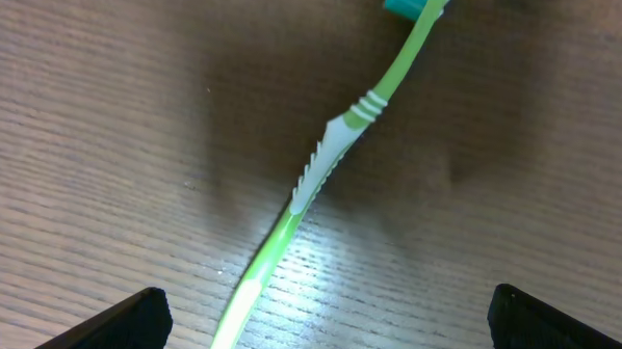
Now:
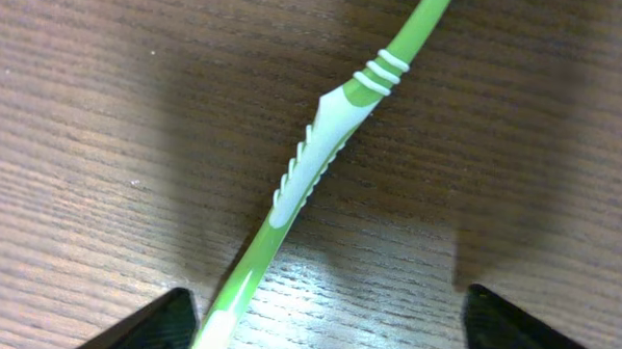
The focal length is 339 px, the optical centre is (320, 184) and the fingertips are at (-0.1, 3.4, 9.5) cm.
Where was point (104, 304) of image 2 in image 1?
[157, 281]
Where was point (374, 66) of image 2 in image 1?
[364, 103]
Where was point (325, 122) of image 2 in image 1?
[330, 139]
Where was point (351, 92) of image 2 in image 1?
[348, 120]
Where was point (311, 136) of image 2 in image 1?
[320, 148]
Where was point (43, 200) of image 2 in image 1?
[116, 197]
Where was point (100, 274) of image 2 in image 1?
[154, 256]
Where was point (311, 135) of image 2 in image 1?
[320, 148]
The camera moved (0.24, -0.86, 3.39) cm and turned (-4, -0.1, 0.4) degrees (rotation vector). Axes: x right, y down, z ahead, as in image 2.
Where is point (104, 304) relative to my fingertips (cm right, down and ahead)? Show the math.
Match in image 1: (157, 281)
Lens distortion: small
Without the rotation = (157, 281) rotated by (4, 0.1, -0.4) degrees = (161, 257)
Shift in x = 161 - 104 = 57 px
Pixels from centre = 161 - 320 = -159 px
Depth = (focal length × move right - pixels from centre × move ahead) / shift = (339 × 0.24 - (-159) × 3.39) / 57 = (81.36 - (-539.01)) / 57 = 620.37 / 57 = 10.9 cm
Right of the camera = (x - centre x) × depth / focal length = (104 - 320) × 10.9 / 339 = -6.9 cm
Down from the camera = (y - centre y) × depth / focal length = (304 - 184) × 10.9 / 339 = 3.9 cm
Offset = (right, down, depth) - fingertips = (-6.9, 3.9, 10.9) - (-0.1, 3.4, 9.5) = (-6.8, 0.5, 1.4) cm
Is that point where the fingertips would close? no
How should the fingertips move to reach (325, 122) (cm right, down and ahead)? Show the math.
Match in image 1: (330, 139)
Lens distortion: small
Without the rotation = (330, 139) rotated by (4, 0.1, -0.4) degrees = (330, 115)
Shift in y = 115 - 122 = -7 px, too small to triangulate
Depth by eye ≈ 8.3 cm
Right of the camera = (x - centre x) × depth / focal length = (325 - 320) × 8.3 / 339 = 0.1 cm
Down from the camera = (y - centre y) × depth / focal length = (122 - 184) × 8.3 / 339 = -1.5 cm
Offset = (right, down, depth) - fingertips = (0.1, -1.5, 8.3) - (-0.1, 3.4, 9.5) = (0.2, -4.9, -1.2) cm
Is that point where the fingertips would close? no
